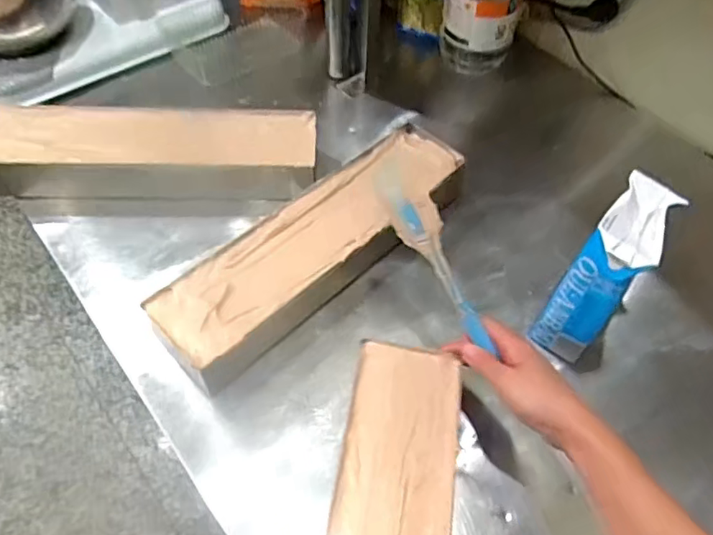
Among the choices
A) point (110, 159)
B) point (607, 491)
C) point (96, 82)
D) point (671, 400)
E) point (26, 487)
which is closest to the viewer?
point (607, 491)

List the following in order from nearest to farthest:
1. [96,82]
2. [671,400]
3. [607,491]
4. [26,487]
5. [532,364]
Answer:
[607,491]
[532,364]
[671,400]
[96,82]
[26,487]

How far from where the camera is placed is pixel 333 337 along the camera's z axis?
618 mm

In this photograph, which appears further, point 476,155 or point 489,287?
point 476,155

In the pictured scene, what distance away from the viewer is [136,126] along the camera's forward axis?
70.6 cm

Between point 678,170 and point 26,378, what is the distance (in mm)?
1502

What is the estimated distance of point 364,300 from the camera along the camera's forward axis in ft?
2.141

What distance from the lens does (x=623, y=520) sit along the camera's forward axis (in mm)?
369

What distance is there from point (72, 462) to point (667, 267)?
51.21 inches

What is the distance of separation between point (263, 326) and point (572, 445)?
0.986 ft

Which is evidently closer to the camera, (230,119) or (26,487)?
(230,119)

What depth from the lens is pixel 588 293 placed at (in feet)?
1.674

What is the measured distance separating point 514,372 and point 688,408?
10.72 inches

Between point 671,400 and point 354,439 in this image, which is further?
point 671,400

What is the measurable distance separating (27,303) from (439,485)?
4.776ft

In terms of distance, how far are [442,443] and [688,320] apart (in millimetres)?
326

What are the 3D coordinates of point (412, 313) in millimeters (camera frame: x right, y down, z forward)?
(64, 51, 630)

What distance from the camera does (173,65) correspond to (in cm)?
86.0

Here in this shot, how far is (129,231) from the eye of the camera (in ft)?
2.269

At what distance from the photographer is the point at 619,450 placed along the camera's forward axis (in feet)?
1.288

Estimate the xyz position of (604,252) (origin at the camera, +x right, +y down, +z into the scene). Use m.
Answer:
(0.208, -0.012, 0.463)

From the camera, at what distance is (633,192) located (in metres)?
0.501

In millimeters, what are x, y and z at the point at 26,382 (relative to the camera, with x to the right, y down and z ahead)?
(-823, 286, 1422)
